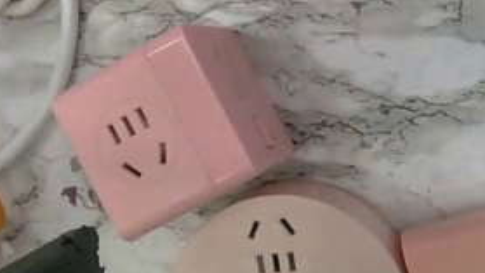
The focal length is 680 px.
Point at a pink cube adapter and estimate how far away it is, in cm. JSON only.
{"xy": [176, 124], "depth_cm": 23.6}
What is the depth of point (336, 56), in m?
0.283
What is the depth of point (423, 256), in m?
0.261
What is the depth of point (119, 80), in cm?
23.8
